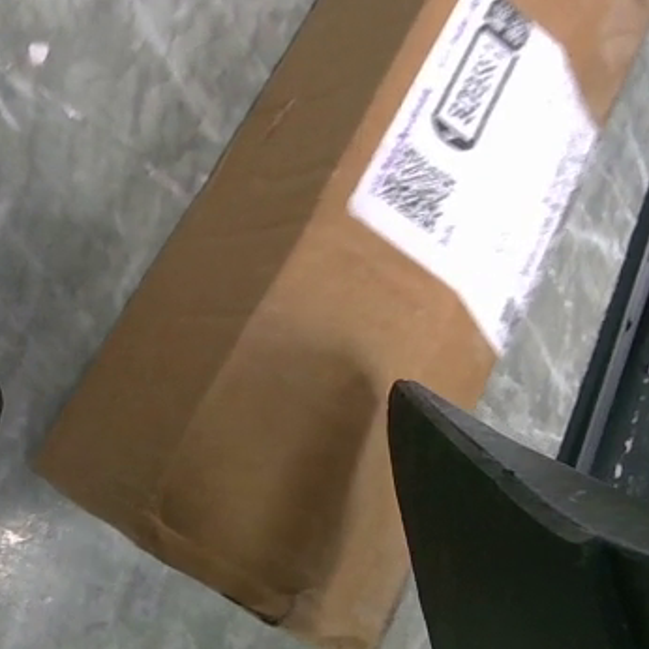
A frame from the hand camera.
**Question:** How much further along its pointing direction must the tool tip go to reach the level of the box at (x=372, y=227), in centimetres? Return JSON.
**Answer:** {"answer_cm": 3.6}

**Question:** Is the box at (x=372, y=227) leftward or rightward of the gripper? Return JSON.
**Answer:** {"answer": "right"}

